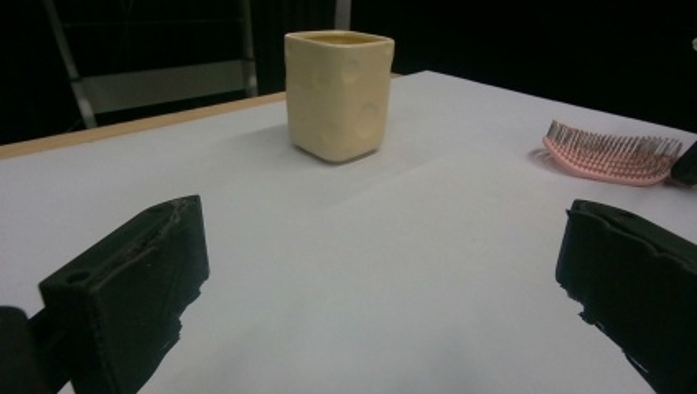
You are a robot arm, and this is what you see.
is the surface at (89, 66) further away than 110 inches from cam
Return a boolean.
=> false
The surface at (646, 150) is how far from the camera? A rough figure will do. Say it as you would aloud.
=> fourteen inches
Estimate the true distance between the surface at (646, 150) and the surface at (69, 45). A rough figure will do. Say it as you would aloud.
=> seventy-one inches
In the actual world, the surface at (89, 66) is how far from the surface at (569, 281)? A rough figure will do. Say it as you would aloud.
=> seventy-four inches
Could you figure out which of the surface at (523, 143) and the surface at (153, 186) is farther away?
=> the surface at (523, 143)
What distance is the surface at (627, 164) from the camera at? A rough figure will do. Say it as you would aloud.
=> fourteen inches
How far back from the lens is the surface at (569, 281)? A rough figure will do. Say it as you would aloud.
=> three inches
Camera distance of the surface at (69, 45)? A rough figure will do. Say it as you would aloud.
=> fifty-four inches
